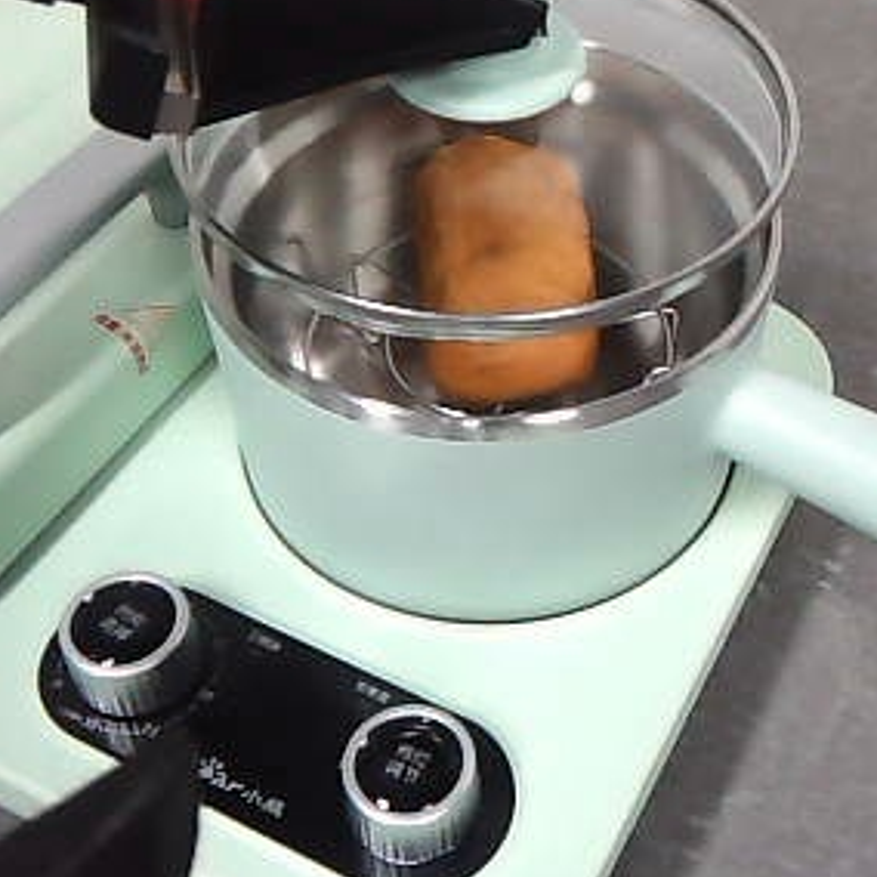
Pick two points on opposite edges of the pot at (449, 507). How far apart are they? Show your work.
Actual span ≈ 15.6 cm
Opposite edges: (279, 533), (776, 263)
Apparent span = sqrt((776 - 279)^2 + (533 - 263)^2) = 566 px
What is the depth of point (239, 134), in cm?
37.7
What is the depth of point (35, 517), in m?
0.39
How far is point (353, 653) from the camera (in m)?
0.38
